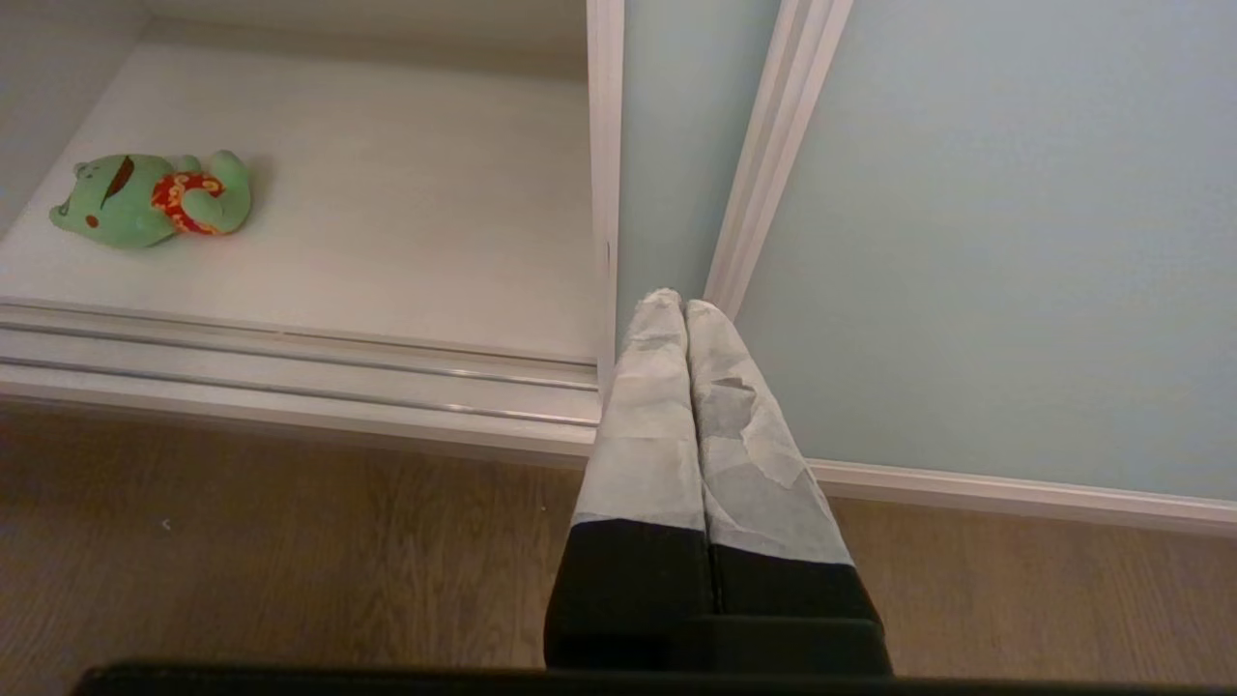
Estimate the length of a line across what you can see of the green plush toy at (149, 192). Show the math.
Physical size ≈ 9.7 cm
Opposite edges: (148, 155), (152, 243)
Size in the image = √((152 - 148)² + (243 - 155)²) = 88 px
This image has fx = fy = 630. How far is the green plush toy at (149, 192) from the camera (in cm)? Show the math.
Depth = focal length × physical size / size in the image = 630 × 9.7 / 88 = 69.4 cm
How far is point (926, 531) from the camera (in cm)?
67.9
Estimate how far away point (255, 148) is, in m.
0.783
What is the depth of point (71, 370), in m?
0.659
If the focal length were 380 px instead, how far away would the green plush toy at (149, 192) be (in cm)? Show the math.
Depth = focal length × physical size / size in the image = 380 × 9.7 / 88 = 41.9 cm
